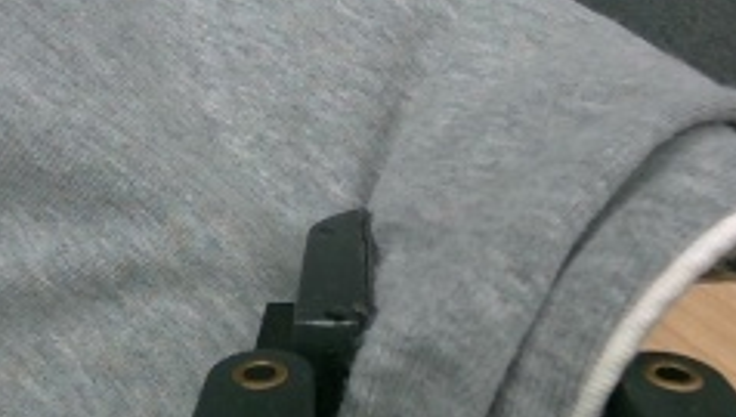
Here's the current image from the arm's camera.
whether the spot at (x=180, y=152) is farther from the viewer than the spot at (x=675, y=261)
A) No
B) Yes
B
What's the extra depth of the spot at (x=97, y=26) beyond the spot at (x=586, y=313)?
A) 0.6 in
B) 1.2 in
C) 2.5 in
C
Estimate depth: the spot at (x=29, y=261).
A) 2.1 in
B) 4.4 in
B
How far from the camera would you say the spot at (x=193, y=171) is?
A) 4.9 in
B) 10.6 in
A
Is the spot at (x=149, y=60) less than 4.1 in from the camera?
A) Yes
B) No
B
